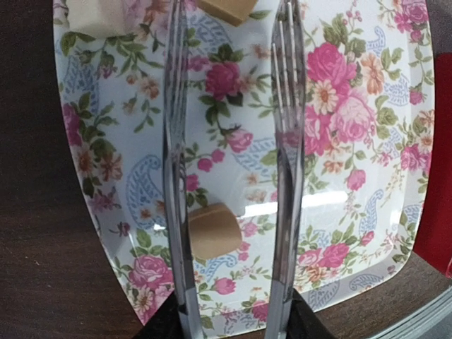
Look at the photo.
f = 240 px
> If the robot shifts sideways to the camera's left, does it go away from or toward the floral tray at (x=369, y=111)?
away from
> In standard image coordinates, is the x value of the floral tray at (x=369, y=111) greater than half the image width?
yes
